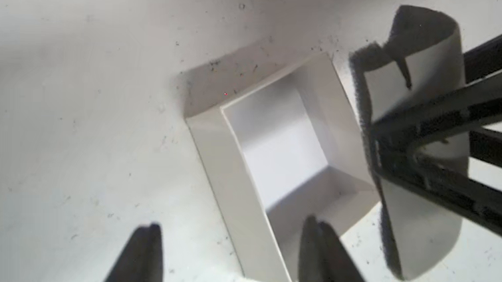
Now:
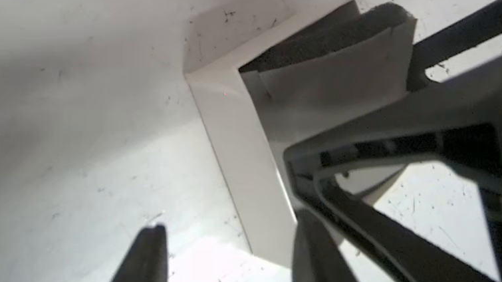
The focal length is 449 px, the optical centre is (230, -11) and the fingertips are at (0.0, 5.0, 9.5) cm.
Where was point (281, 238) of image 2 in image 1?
[268, 258]
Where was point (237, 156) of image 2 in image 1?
[229, 186]
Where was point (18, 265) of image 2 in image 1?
[46, 277]
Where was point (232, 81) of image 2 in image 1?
[221, 121]
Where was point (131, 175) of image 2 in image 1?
[135, 203]
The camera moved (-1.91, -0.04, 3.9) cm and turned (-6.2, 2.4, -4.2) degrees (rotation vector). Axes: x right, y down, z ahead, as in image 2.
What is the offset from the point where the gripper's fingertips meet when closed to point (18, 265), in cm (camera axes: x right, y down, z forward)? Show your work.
In image 1: (46, 277)
Lens distortion: small
Corrected for the turn = (46, 277) rotated by (6.2, -2.4, 4.2) degrees = (17, 203)
Parallax in y = 203 - 265 = -62 px
Pixels from centre = 203 - (-11) = 214 px
Depth = (focal length * move down - pixels from centre * move ahead) / parallax = (449 * (-0.04) - 214 * 3.9) / (-62) = (-17.96 - 834.6) / (-62) = -852.56 / (-62) = 13.8 cm
Right of the camera ~ -6.5 cm
Down from the camera ~ 8.0 cm
Offset = (right, down, depth) - fingertips = (-6.5, 8.0, 13.8) - (0.0, 5.0, 9.5) = (-6.5, 3.0, 4.3) cm
If I closed now, would that point be between the fingertips? no
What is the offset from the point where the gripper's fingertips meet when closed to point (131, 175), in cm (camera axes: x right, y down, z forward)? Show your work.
In image 1: (135, 203)
Lens distortion: small, but non-square pixels can throw off triangulation
Depth ~ 15.4 cm
Right of the camera ~ -3.4 cm
Down from the camera ~ 6.0 cm
Offset = (right, down, depth) - fingertips = (-3.4, 6.0, 15.4) - (0.0, 5.0, 9.5) = (-3.4, 1.0, 5.9) cm
If I closed now, would that point be between the fingertips? no
